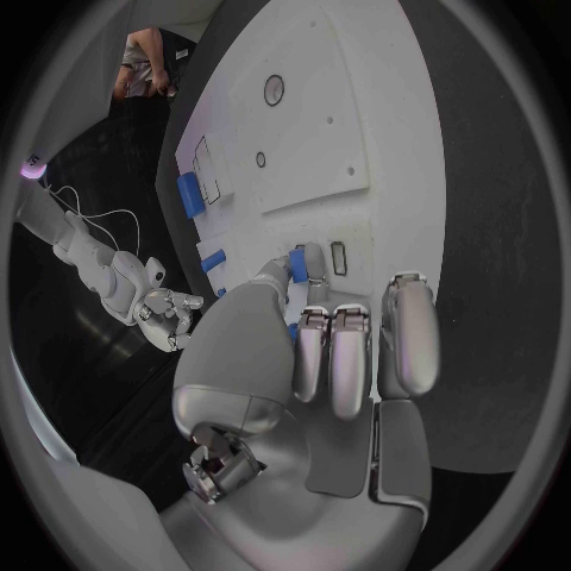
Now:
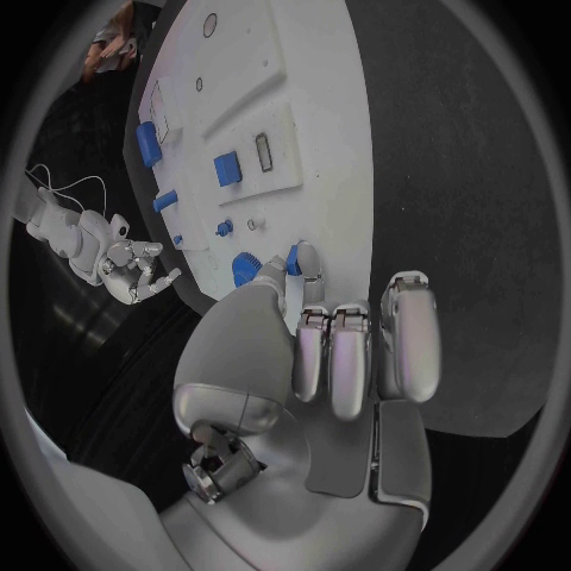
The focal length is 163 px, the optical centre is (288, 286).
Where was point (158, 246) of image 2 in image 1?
[199, 300]
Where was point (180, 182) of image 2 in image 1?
[228, 243]
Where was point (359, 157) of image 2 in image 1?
[426, 282]
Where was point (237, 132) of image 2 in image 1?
[309, 229]
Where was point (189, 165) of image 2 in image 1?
[241, 231]
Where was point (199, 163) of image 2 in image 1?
[254, 234]
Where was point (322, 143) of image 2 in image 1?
[397, 264]
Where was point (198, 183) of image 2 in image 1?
[250, 251]
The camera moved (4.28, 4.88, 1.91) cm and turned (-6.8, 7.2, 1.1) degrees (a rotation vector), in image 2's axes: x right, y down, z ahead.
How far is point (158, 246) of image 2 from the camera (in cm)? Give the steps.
In image 1: (199, 300)
Lens distortion: too large to triangulate
Depth ≈ 23.9 cm
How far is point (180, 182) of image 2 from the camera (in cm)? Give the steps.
In image 1: (228, 243)
Lens distortion: too large to triangulate
Depth ≈ 18.4 cm
